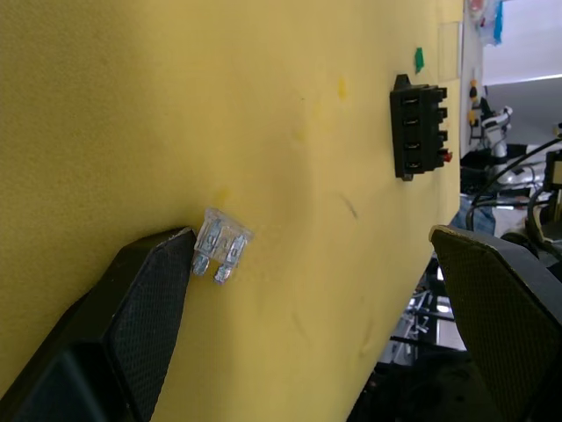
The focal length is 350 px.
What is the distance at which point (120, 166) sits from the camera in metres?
0.08

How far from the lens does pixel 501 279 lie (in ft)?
0.23

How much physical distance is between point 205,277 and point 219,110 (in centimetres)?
4.9

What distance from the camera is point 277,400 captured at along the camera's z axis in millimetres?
127

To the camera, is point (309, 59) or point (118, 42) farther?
point (309, 59)

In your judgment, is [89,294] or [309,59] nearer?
[89,294]

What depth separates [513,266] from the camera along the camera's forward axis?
0.222 ft

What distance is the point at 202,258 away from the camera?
0.317ft

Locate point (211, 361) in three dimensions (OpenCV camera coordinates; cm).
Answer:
(-2.0, 4.4, 9.9)

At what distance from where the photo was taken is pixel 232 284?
108 mm

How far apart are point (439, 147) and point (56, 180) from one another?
0.24 metres

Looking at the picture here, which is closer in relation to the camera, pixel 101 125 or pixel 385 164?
pixel 101 125

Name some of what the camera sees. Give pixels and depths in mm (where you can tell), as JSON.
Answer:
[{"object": "green chip", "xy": [420, 59], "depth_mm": 302}, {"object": "faint clear rectangular cover", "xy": [449, 51]}]

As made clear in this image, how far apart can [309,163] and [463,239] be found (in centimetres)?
7.5

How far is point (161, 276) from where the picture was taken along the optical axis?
7.6 cm

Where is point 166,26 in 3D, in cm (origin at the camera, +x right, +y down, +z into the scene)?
(-2.9, -4.7, 8.8)

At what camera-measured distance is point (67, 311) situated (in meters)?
0.06

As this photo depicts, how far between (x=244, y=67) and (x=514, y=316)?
99mm
